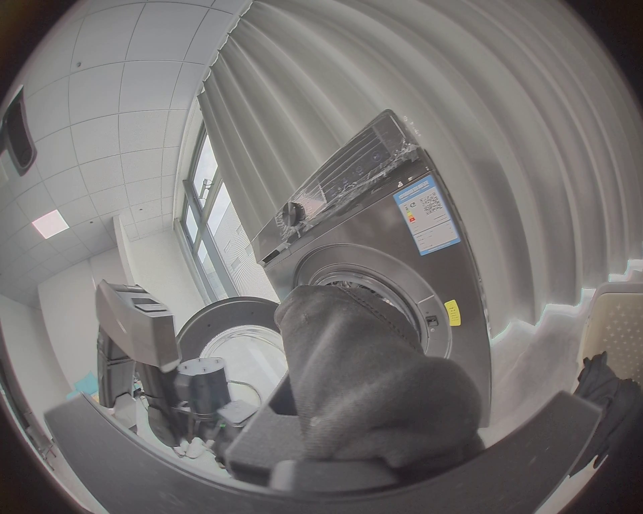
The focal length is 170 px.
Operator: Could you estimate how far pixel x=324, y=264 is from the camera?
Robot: 42.2 centimeters.
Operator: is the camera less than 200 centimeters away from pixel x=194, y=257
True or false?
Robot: False.
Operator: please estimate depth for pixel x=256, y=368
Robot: 43.7 centimeters.
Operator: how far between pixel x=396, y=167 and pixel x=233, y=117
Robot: 137.2 centimeters.
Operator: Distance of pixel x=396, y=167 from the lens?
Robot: 23.4 centimeters.
